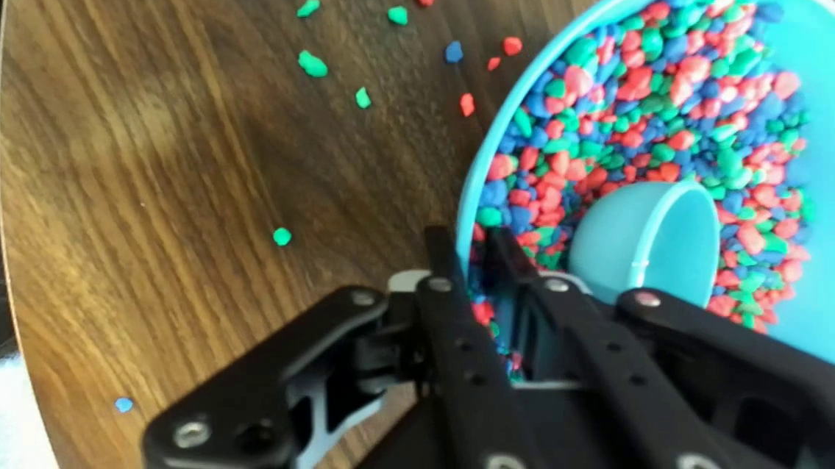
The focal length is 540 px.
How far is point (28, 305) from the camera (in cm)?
18.6
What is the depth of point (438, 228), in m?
0.165
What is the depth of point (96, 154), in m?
0.184
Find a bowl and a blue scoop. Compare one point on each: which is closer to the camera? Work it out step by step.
Bowl: at (814, 293), depth ≈ 22.8 cm
Blue scoop: at (619, 233), depth ≈ 19.0 cm
Depths: 19.0 < 22.8
Answer: blue scoop
